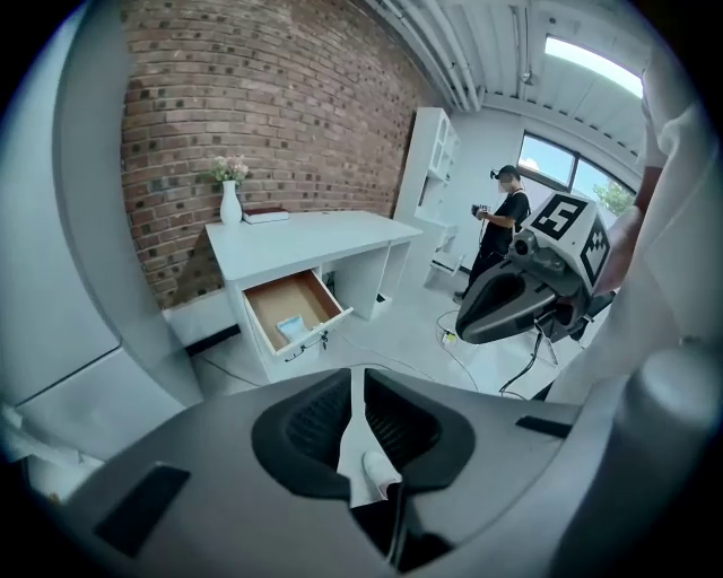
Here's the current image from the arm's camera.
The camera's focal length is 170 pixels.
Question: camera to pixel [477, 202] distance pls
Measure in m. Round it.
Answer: approximately 2.59m

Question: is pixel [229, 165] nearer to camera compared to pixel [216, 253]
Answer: no

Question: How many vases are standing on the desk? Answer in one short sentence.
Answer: There is one vase on the desk.

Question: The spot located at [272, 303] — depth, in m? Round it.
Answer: approximately 0.68m

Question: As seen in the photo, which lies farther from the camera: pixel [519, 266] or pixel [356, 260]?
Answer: pixel [356, 260]

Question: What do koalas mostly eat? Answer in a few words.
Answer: Eucalyptus leaves.

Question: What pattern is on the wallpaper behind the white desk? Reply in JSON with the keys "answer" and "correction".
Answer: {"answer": null, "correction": "The wall behind the desk is bare brick, not wallpaper."}

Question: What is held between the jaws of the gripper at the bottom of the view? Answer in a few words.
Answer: Nothing, it's empty.

